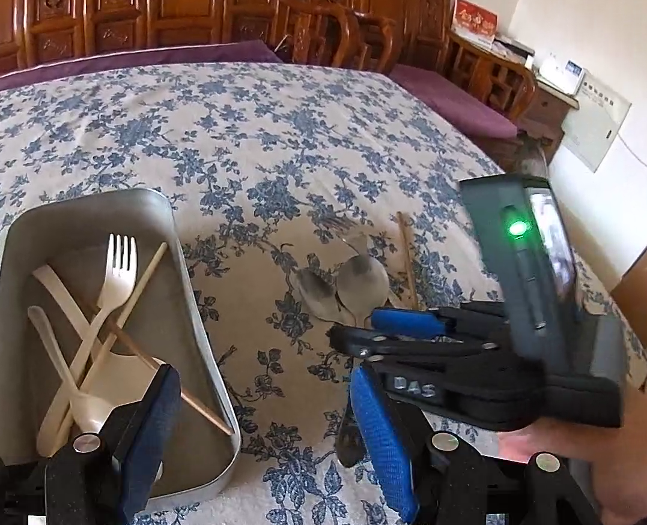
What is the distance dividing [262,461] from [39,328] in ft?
0.567

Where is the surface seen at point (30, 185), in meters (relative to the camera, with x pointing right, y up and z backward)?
(-0.302, 0.087, -0.292)

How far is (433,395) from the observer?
146mm

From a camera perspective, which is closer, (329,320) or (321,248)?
(329,320)

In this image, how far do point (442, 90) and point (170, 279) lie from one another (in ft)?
4.167

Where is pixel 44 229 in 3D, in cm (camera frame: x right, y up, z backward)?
(-20.3, 2.7, -21.6)

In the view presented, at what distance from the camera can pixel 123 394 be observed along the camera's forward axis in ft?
0.567

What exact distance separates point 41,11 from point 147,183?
45.40 inches

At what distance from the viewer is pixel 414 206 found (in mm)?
410

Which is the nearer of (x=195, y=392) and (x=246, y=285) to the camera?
(x=195, y=392)

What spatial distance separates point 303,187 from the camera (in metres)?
0.383

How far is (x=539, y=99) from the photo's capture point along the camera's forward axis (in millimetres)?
1320

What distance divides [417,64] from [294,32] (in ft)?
2.277

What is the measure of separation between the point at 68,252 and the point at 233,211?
0.502 feet

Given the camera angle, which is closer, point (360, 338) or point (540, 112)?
point (360, 338)

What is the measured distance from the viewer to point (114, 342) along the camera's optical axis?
0.194 metres

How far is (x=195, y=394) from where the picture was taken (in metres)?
0.205

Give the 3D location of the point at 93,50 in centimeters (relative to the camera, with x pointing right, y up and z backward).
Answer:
(-74.7, 74.7, -92.8)

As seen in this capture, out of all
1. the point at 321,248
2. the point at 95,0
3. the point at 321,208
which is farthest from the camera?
the point at 95,0

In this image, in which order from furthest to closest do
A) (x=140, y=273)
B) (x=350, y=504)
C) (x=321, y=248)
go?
(x=321, y=248) > (x=140, y=273) > (x=350, y=504)

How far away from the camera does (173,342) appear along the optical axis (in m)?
0.226

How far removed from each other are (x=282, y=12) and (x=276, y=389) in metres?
1.306

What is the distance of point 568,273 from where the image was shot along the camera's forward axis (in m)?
0.129
